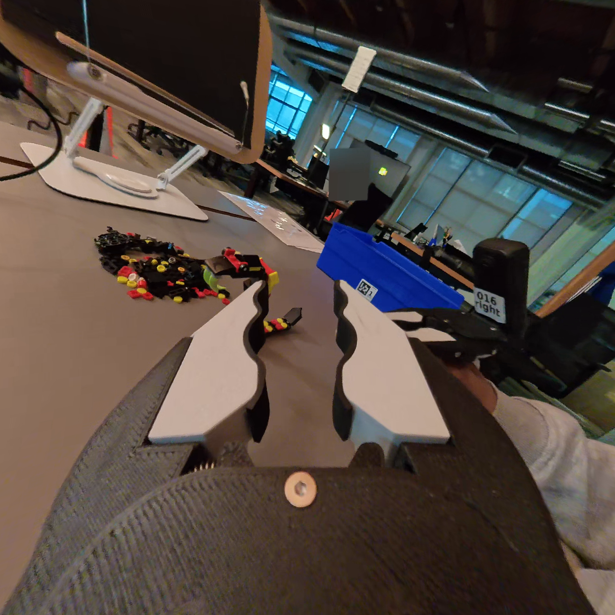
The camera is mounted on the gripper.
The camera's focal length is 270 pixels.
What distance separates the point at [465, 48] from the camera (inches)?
From the viewpoint of this photo, the point at [465, 48] is 146.4 in away.
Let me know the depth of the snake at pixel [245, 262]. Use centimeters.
From where the picture was taken, the snake at pixel [245, 262] is about 19.9 cm away.
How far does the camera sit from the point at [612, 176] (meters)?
The distance from the camera to the point at [612, 176] is 3.909 m.
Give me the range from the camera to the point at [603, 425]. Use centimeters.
From the viewpoint of this photo, the point at [603, 425] is 321.2 cm away.
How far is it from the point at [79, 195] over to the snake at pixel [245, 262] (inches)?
Straight-line distance, the point at [79, 195] to the snake at pixel [245, 262]: 11.7 in.
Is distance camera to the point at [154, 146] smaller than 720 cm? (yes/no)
Yes
